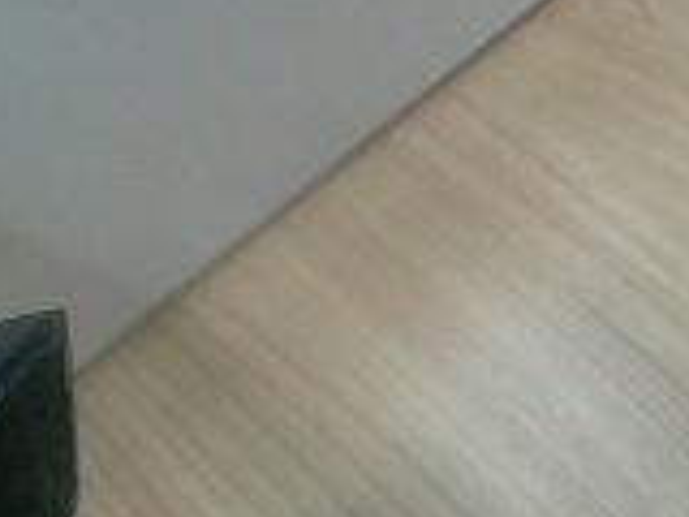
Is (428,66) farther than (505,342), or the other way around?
(428,66)

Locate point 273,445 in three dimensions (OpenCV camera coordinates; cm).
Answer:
(-1.7, 4.6, 22.7)

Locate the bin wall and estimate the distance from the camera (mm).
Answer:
(75, 71), 197 mm

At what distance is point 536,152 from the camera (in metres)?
0.27

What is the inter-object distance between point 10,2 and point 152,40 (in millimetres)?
35

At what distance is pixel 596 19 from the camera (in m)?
0.30

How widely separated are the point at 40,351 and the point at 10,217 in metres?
0.13

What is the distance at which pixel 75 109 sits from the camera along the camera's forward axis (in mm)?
203

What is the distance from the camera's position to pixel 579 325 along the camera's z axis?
0.23 m

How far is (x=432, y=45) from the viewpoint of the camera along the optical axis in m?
0.28

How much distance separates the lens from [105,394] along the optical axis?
0.24m

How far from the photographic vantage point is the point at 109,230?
22.9 cm

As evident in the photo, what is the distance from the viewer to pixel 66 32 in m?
0.19

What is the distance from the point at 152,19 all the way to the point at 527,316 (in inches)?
4.51

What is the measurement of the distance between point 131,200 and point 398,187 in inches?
3.09

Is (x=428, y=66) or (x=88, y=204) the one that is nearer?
(x=88, y=204)

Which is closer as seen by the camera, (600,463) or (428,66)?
(600,463)

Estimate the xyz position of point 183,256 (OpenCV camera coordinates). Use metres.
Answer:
(-0.043, 0.000, 0.251)
